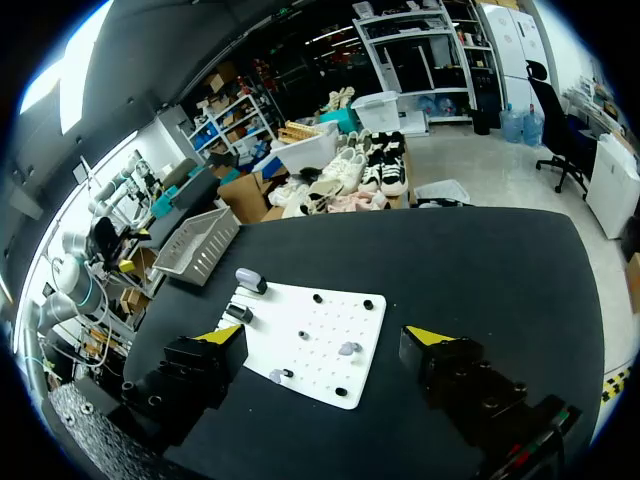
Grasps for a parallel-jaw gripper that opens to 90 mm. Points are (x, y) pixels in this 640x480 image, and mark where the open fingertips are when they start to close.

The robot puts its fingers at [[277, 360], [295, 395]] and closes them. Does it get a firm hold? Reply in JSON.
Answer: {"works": true}

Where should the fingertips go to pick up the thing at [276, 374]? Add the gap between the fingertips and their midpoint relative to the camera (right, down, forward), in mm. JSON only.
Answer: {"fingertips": [[267, 376], [301, 380]], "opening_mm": 55, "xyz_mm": [-54, 171, 242]}

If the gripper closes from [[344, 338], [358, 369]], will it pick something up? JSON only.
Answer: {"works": true}

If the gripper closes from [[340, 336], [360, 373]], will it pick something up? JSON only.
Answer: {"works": true}

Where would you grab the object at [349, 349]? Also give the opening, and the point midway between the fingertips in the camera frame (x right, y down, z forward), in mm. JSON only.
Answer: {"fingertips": [[350, 370], [351, 335]], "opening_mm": 46, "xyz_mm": [33, 124, 236]}

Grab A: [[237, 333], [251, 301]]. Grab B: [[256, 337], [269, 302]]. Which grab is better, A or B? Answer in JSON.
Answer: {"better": "A", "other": "misses"}

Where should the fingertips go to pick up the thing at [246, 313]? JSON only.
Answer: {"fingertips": [[237, 333], [250, 300]]}

